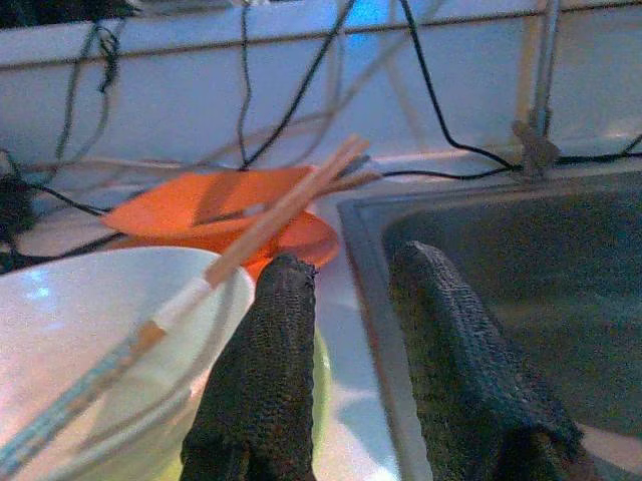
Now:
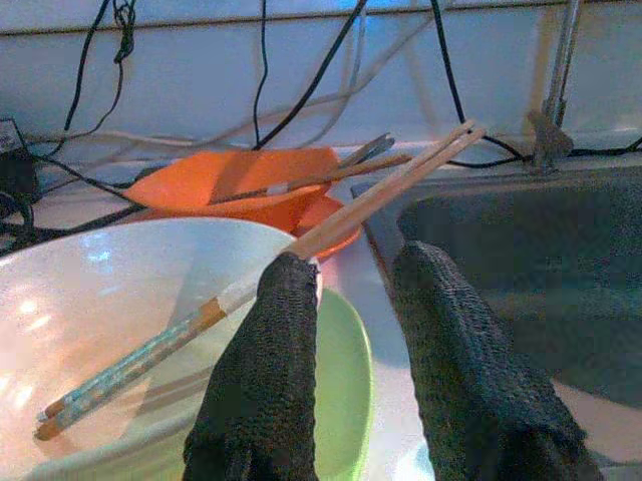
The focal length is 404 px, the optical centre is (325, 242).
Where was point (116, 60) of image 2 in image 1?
[100, 89]
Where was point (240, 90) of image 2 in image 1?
[224, 112]
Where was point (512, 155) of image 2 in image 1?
[500, 165]
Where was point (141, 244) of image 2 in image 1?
[101, 273]
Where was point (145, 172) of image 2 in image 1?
[132, 197]
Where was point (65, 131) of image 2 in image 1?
[56, 160]
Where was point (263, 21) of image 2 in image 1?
[245, 45]
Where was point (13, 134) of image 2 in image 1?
[6, 164]
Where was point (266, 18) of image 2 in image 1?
[248, 42]
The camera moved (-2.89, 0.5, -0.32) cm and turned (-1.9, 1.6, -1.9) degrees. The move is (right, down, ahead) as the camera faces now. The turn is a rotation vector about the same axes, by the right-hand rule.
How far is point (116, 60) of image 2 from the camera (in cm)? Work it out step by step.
In image 1: (100, 89)
Lens distortion: small
Corrected for the turn = (100, 89) rotated by (1.9, -1.6, 1.9) degrees = (87, 63)
Parallax in x = 87 - 116 = -29 px
Pixels from centre = 87 - 325 = -238 px
Depth = (focal length * move right - pixels from centre * move ahead) / parallax = (404 * (-2.89) - (-238) * (-0.32)) / (-29) = (-1167.56 - 76.16) / (-29) = -1243.72 / (-29) = 42.9 cm
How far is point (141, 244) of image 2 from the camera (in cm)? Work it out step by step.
In image 1: (101, 273)
Lens distortion: small
Corrected for the turn = (101, 273) rotated by (1.9, -1.6, 1.9) degrees = (86, 252)
Parallax in x = 86 - 141 = -55 px
Pixels from centre = 86 - 325 = -239 px
Depth = (focal length * move right - pixels from centre * move ahead) / parallax = (404 * (-2.89) - (-239) * (-0.32)) / (-55) = (-1167.56 - 76.48) / (-55) = -1244.04 / (-55) = 22.6 cm
